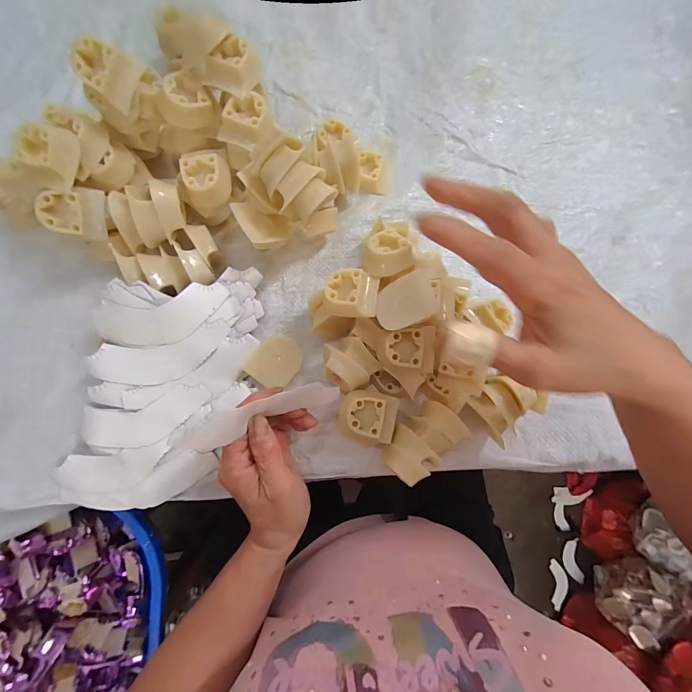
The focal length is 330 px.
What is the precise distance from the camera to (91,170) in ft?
0.851

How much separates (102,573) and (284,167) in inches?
20.54

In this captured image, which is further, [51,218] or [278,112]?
[278,112]

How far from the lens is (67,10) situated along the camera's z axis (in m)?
0.347

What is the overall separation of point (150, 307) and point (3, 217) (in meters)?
0.176

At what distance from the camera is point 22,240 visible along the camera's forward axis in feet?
0.977

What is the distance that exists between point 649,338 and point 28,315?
462mm

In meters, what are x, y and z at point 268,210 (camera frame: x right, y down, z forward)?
(-0.062, -0.109, 0.263)

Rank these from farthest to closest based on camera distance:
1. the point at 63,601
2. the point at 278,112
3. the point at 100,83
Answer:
the point at 63,601 → the point at 278,112 → the point at 100,83

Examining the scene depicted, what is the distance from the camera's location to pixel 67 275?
31.4 centimetres

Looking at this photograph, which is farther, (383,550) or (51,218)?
(383,550)

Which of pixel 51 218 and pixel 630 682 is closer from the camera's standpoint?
pixel 630 682

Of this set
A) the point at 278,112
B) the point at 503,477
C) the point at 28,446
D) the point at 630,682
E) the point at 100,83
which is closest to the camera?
the point at 630,682

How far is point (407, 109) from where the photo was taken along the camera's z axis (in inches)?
13.64

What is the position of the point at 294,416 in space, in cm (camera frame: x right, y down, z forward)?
(-4.0, 5.5, 25.8)

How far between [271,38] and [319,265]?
25.6 cm

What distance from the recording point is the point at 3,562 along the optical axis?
14.93 inches

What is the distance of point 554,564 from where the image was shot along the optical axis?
997 mm

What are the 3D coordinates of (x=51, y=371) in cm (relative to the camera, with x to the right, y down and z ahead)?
(-26.9, 2.3, 29.9)

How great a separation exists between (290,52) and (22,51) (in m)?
0.277

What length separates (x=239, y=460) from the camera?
23.0 centimetres

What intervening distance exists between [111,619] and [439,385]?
0.469 meters

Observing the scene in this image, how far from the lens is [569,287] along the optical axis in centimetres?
16.1
